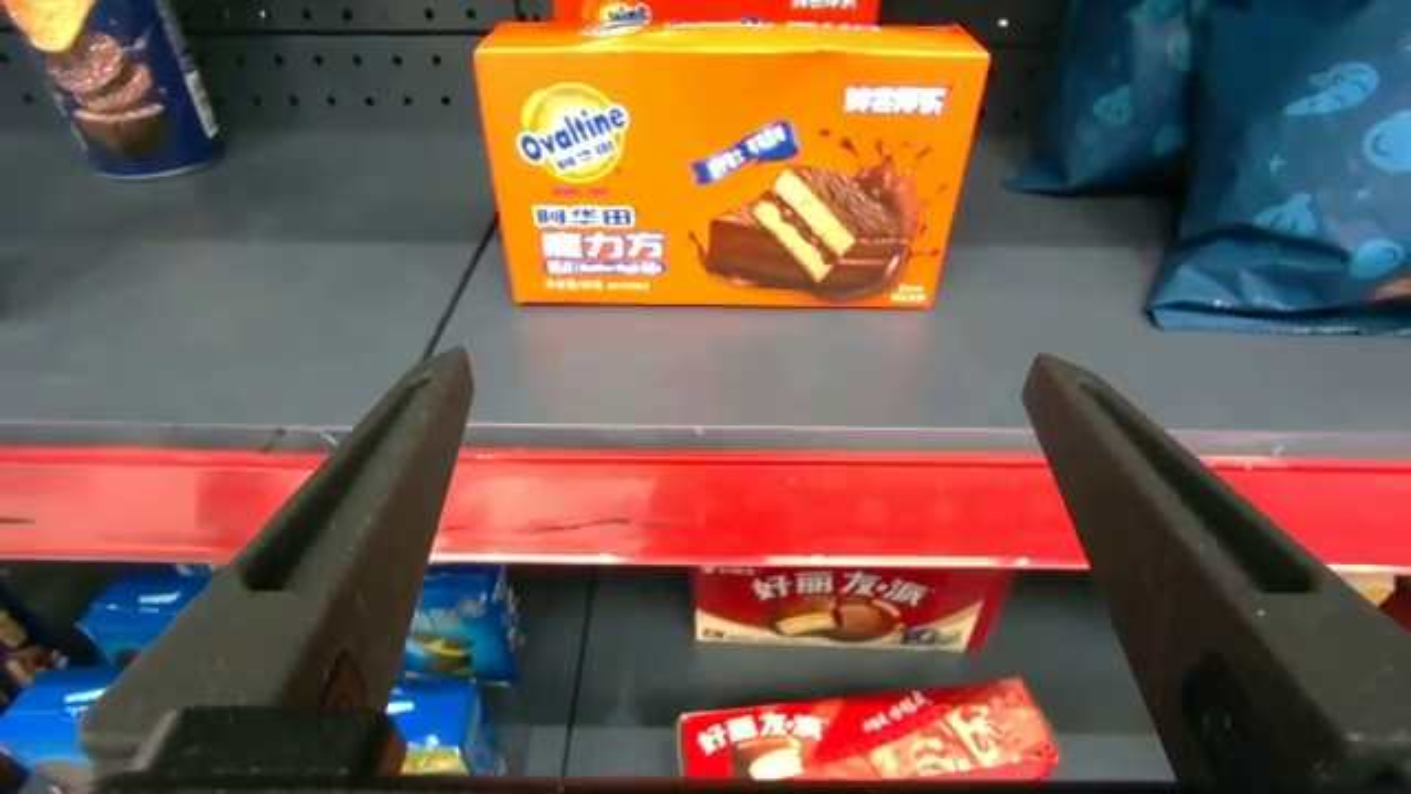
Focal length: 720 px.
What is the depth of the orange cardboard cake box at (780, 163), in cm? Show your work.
Actual span ≈ 18.8 cm
Endpoints: (491, 160), (965, 166)
Span in the image = sqrt((965 - 491)^2 + (166 - 160)^2) = 474 px
Distance from the camera = focal length * actual span / span in the image = 720 * 18.8 / 474 = 28.6 cm
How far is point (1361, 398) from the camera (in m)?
0.27
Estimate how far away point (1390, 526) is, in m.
0.26
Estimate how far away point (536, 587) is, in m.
0.73
